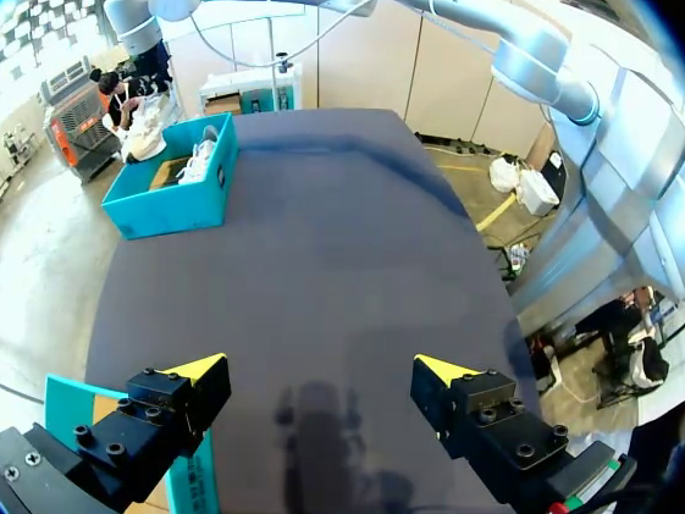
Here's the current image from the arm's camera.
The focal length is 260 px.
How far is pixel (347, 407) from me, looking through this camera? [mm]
Seen from the camera, pixel (347, 407) lies at a depth of 368 mm.

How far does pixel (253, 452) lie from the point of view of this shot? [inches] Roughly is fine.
Along the camera's viewing axis, pixel (253, 452) is 12 in out.

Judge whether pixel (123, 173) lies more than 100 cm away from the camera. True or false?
false

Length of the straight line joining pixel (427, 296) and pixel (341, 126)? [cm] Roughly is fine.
The straight-line distance between pixel (427, 296) and pixel (341, 126) is 71 cm.

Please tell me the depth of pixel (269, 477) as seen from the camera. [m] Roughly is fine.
Pixel (269, 477) lies at roughly 0.28 m from the camera.

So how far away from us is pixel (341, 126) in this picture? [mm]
From the viewpoint of this photo, pixel (341, 126) is 889 mm away.

